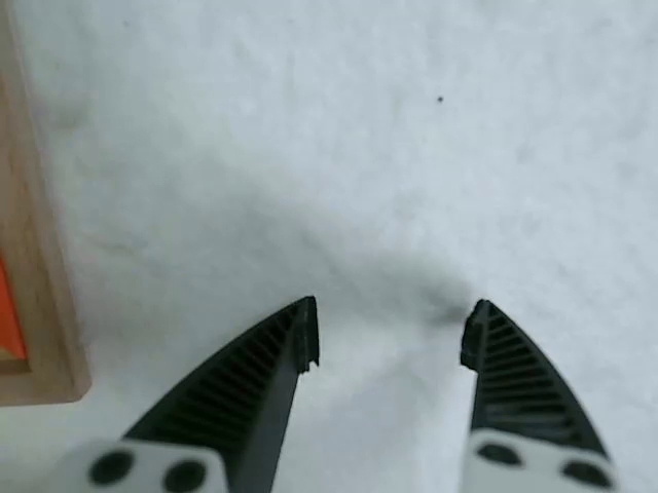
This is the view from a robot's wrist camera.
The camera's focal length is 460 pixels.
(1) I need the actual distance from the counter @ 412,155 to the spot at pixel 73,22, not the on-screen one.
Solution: 84 mm
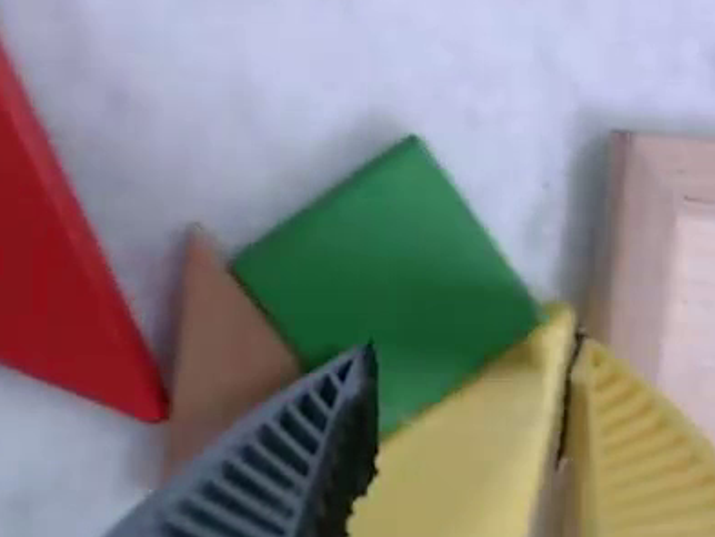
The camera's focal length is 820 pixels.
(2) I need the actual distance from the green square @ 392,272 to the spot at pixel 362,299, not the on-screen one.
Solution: 6 mm
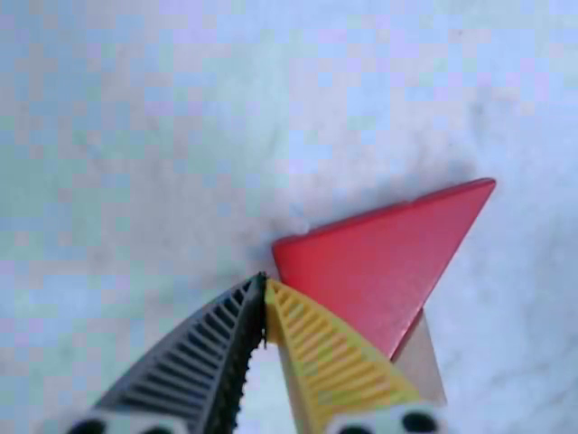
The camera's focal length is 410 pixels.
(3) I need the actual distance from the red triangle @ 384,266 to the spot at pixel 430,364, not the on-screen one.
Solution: 39 mm
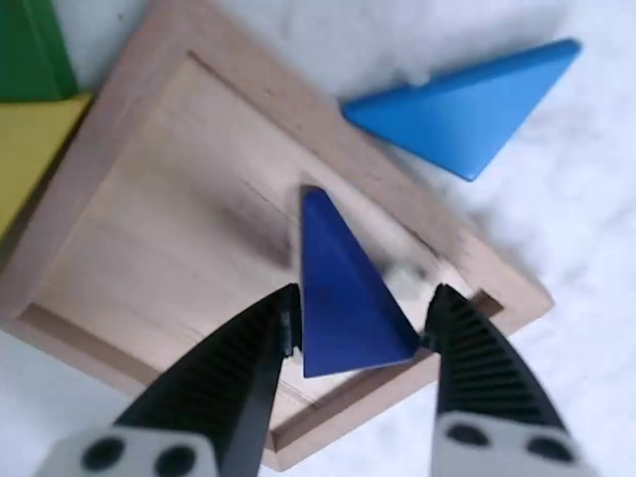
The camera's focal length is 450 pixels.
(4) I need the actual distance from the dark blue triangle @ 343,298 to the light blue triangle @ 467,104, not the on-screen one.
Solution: 54 mm
